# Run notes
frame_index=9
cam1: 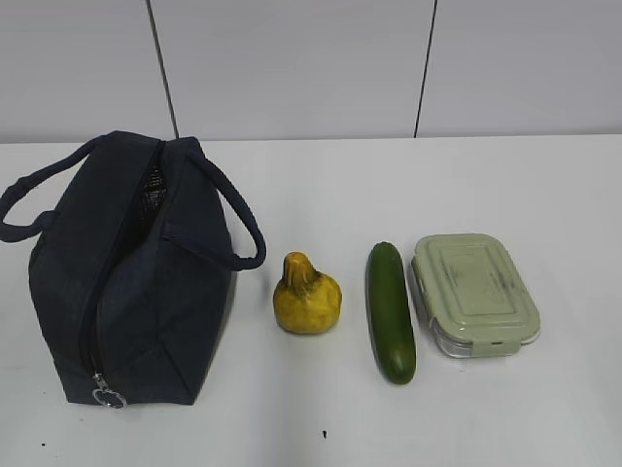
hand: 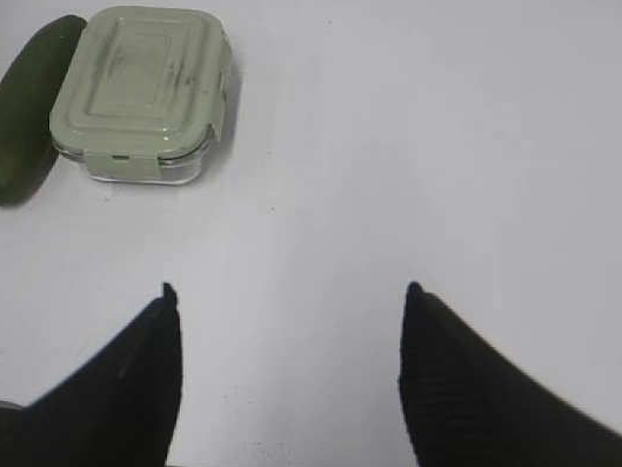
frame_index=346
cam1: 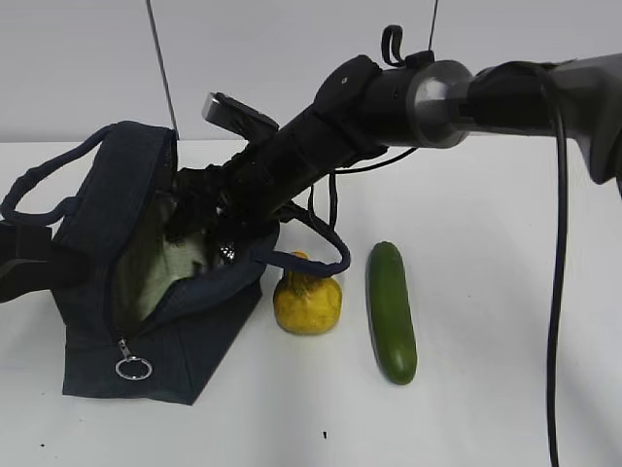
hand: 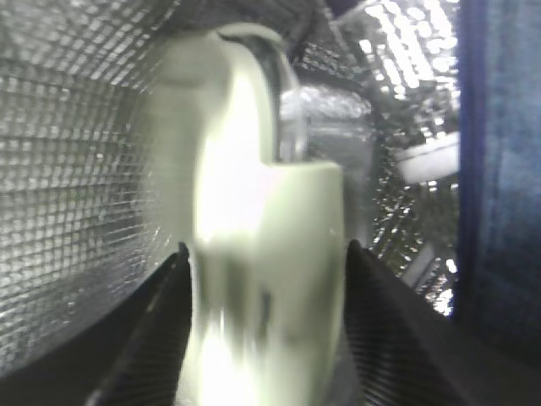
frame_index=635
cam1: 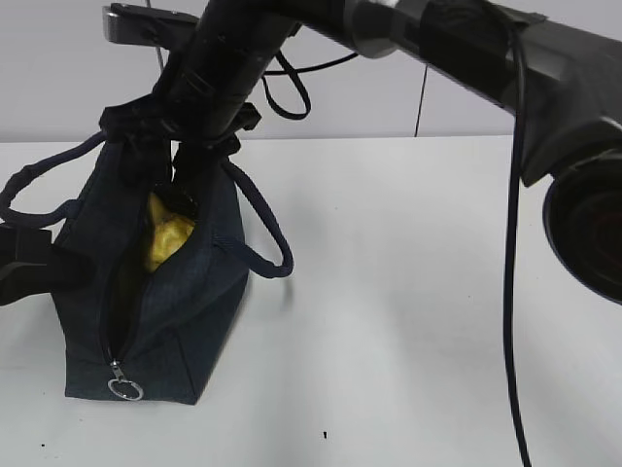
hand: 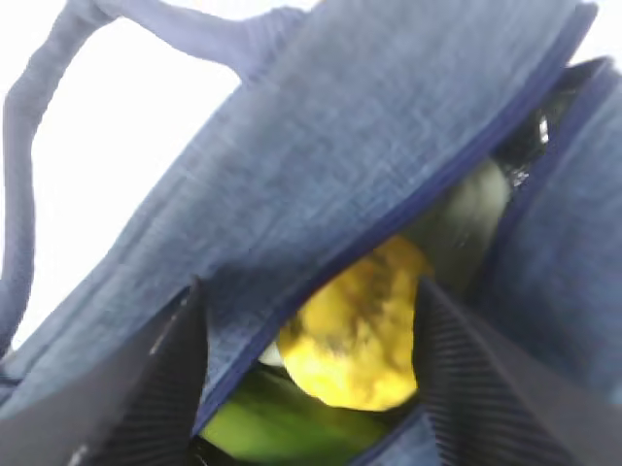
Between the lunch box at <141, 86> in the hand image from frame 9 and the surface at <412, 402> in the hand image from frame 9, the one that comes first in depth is the surface at <412, 402> in the hand image from frame 9.
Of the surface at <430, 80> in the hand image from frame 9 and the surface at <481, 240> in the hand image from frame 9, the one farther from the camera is the surface at <430, 80> in the hand image from frame 9.
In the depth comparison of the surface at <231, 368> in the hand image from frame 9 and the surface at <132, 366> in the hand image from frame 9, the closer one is the surface at <132, 366> in the hand image from frame 9.
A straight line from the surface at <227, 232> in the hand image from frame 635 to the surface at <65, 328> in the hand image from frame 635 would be forty-eight millimetres long.
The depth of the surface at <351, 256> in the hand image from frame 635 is one hundred thirty-two millimetres.
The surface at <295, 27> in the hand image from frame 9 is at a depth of five hundred twelve millimetres.
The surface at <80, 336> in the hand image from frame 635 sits one hundred twenty-two millimetres from the camera.
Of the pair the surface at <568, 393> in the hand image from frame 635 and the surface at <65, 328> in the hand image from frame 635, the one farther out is the surface at <65, 328> in the hand image from frame 635.
